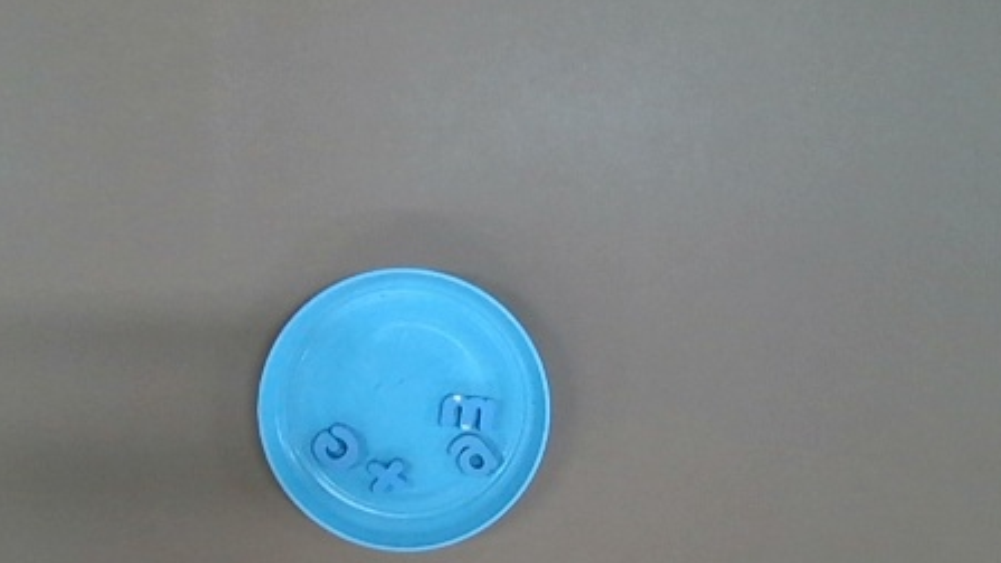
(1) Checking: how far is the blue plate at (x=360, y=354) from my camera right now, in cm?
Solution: Estimated at 59.7 cm.
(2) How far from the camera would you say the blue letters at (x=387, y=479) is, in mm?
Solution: It's about 615 mm away.
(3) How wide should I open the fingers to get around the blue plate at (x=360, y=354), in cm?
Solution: Maybe 19.7 cm.
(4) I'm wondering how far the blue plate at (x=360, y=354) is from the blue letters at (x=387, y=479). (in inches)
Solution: Roughly 3.6 in.
